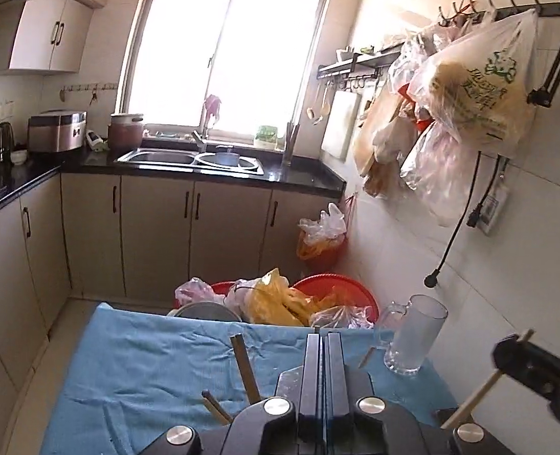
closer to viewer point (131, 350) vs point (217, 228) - Point (131, 350).
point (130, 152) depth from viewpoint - 1612mm.
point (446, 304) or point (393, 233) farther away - Point (393, 233).
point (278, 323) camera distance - 885mm.
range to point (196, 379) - 463mm.
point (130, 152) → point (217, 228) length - 708mm.
